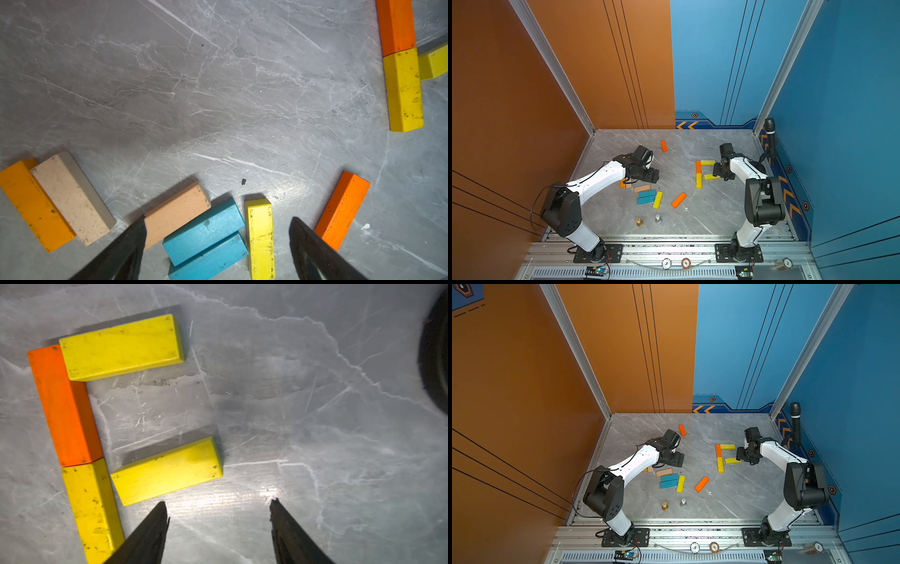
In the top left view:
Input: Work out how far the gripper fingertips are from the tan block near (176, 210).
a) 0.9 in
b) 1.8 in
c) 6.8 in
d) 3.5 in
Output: d) 3.5 in
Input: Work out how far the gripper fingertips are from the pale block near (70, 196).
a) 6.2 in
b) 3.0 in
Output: a) 6.2 in
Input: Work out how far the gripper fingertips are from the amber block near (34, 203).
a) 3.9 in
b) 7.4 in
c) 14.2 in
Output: b) 7.4 in
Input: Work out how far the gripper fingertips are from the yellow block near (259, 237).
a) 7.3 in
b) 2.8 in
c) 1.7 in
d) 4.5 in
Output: d) 4.5 in
